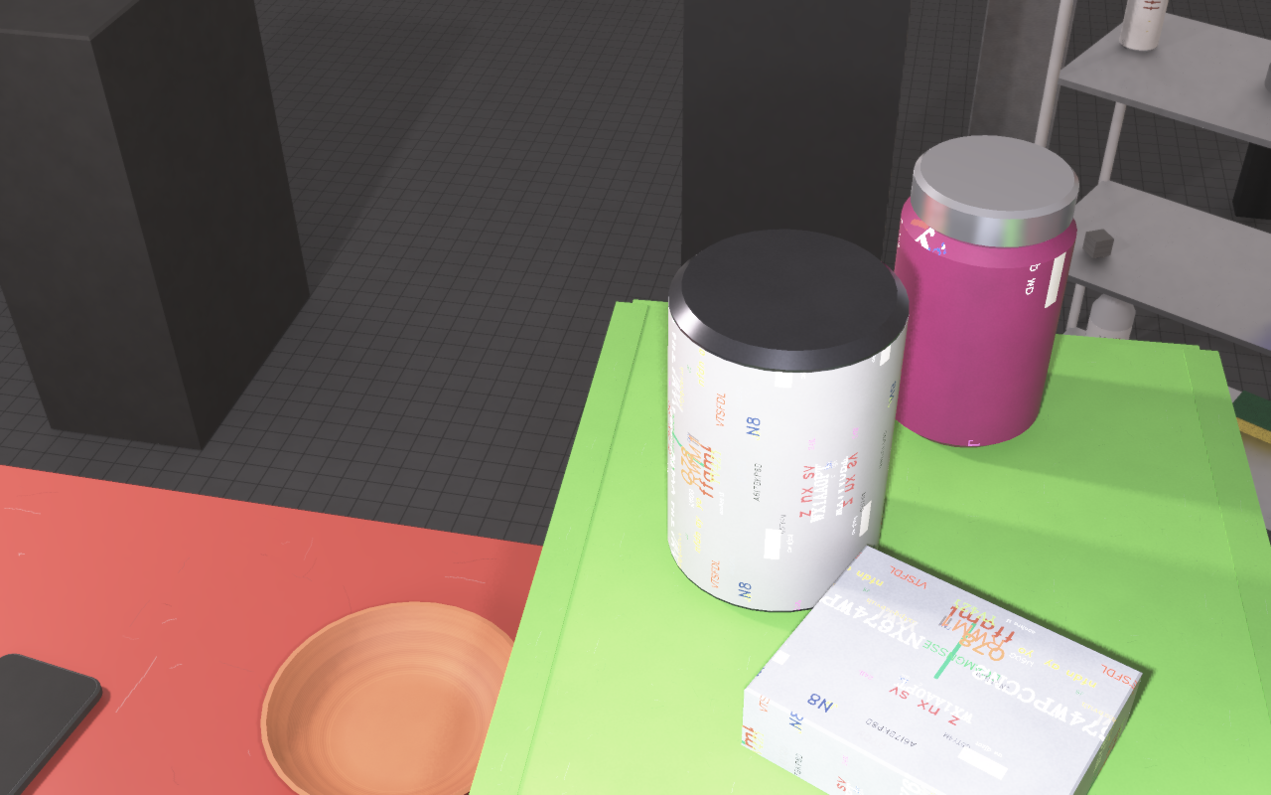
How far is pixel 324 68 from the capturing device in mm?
3345

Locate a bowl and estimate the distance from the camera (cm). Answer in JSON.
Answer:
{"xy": [386, 703], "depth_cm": 81.4}

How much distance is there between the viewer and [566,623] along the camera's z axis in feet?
1.551

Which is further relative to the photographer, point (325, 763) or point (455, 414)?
point (455, 414)

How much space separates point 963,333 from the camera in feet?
1.644

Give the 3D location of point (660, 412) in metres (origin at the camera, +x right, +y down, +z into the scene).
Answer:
(0.010, 0.006, 0.559)

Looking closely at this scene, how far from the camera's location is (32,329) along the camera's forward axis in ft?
7.125

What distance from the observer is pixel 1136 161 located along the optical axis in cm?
295.0

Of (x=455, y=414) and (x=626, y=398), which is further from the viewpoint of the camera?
(x=455, y=414)

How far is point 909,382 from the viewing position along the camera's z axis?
528 mm

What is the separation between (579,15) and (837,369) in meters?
3.302

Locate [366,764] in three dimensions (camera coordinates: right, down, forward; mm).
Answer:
(-149, 203, 781)

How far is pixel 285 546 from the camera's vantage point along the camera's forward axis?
921 millimetres

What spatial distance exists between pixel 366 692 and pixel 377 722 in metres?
0.024

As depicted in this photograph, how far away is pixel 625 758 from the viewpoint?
43.0 centimetres

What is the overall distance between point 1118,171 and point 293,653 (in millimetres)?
2501

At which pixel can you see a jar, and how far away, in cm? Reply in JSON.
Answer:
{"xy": [982, 286], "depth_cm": 48.7}

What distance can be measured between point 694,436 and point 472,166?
8.539 feet

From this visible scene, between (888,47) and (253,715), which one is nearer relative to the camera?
(253,715)
